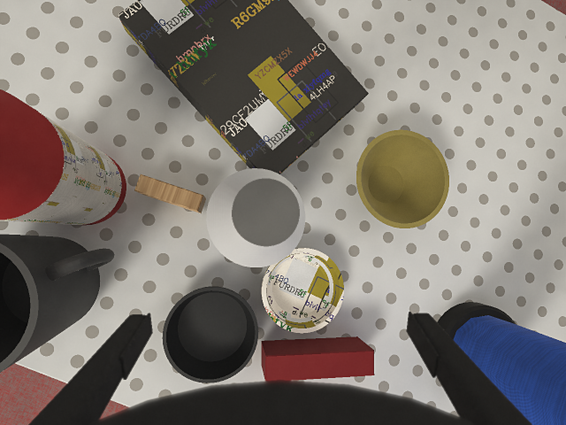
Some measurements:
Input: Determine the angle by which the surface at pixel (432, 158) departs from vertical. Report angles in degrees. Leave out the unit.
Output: 24
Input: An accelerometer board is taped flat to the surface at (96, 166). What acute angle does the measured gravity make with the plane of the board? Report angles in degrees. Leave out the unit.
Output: 0
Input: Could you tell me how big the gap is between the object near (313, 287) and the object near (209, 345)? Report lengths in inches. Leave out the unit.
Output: 0.4
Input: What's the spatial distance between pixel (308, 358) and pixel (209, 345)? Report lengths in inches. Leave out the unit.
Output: 3.6
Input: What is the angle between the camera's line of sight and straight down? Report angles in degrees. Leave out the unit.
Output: 9
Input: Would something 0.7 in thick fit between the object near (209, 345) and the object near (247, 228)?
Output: Yes.
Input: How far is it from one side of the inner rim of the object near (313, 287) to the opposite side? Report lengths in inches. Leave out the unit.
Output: 2.6
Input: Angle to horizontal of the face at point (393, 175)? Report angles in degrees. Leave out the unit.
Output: 0
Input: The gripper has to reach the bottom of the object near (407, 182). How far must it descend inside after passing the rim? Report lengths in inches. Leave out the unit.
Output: 1.4
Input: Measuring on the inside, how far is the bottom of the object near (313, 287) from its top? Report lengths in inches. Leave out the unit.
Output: 0.7
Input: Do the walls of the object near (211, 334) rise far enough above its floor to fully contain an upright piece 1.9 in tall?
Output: No.
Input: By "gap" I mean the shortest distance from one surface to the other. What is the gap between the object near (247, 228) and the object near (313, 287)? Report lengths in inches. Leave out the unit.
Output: 0.4
